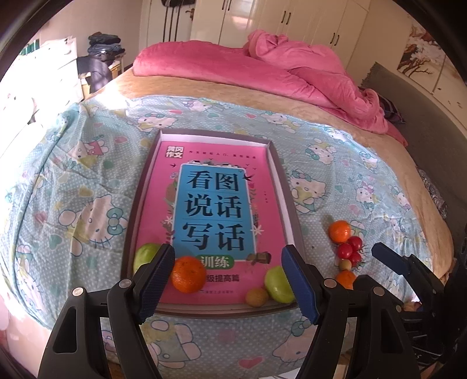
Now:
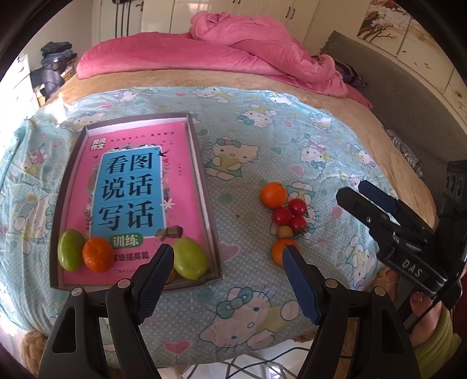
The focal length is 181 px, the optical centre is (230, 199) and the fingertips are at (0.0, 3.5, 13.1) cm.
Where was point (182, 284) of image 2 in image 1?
[269, 306]
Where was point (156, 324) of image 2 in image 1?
[237, 343]
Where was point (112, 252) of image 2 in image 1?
[204, 273]
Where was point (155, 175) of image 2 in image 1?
[243, 199]
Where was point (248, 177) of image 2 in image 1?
[320, 212]
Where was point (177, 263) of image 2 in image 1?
[274, 288]
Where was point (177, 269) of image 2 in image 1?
[273, 293]
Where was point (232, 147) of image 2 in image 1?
[305, 180]
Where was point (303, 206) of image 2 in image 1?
[360, 243]
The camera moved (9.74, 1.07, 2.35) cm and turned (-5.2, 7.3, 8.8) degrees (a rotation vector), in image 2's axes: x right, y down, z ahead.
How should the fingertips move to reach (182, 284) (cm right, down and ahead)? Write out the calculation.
Same point in image 1: (269, 306)
Lens distortion: too large to triangulate
Depth by eye ≈ 17.8 cm
Right of the camera ≈ -5.3 cm
Down from the camera ≈ 9.4 cm
From the fingertips = (right, down, depth) - fingertips = (-5.3, 9.4, 17.8) - (0.0, 3.5, 13.1) = (-5.3, 5.9, 4.7) cm
Would closing now pinch that exact spot? no
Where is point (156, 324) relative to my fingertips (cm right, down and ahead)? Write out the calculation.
Same point in image 1: (237, 343)
Lens distortion: too large to triangulate
Depth by eye ≈ 16.0 cm
Right of the camera ≈ -8.6 cm
Down from the camera ≈ 14.6 cm
From the fingertips = (right, down, depth) - fingertips = (-8.6, 14.6, 16.0) - (0.0, 3.5, 13.1) = (-8.6, 11.1, 2.9) cm
Would closing now pinch that exact spot? no
